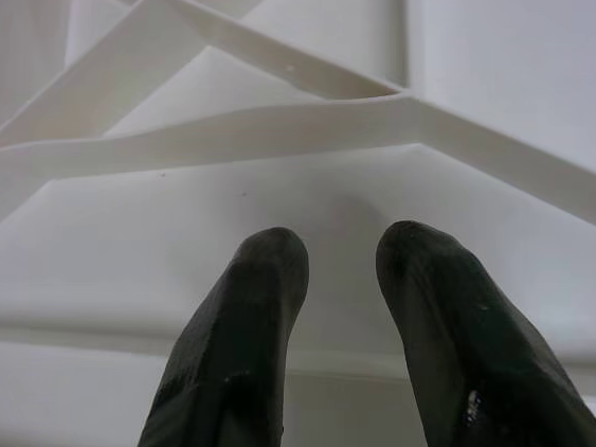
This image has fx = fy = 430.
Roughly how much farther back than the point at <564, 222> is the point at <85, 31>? 0.038 meters
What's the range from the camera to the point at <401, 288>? 0.085 meters
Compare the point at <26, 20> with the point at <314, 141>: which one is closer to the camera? the point at <314, 141>
